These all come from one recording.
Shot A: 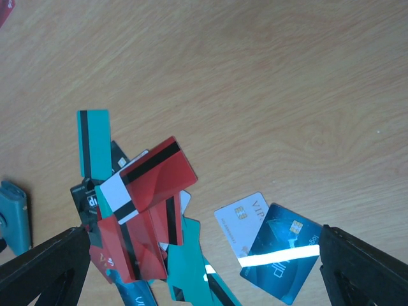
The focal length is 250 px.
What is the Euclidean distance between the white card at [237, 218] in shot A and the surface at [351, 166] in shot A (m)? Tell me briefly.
Approximately 0.109m.
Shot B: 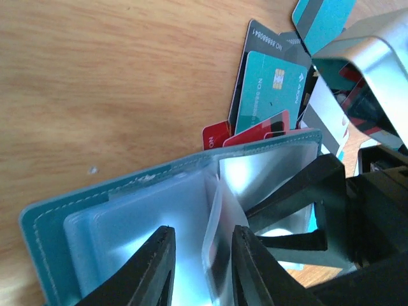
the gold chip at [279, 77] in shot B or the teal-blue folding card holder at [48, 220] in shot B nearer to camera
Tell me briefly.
The closer one is the teal-blue folding card holder.
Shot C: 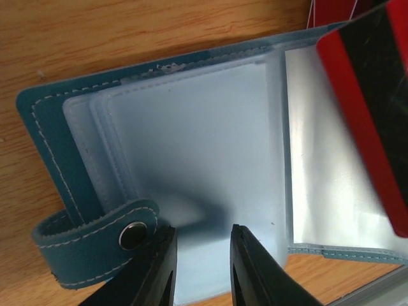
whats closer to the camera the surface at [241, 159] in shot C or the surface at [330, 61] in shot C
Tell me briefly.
The surface at [330, 61] in shot C is nearer.
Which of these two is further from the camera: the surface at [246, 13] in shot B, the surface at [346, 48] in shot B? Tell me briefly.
That would be the surface at [246, 13] in shot B.
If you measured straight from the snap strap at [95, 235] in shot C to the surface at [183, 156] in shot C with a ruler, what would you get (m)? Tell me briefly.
Around 0.036m, point to point.
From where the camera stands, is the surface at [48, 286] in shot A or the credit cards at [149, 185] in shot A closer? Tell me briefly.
The surface at [48, 286] in shot A is nearer the lens.
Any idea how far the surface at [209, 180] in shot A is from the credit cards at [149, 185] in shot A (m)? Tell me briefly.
Approximately 0.070m.
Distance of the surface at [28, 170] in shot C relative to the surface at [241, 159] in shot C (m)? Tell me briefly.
It's about 0.072m.
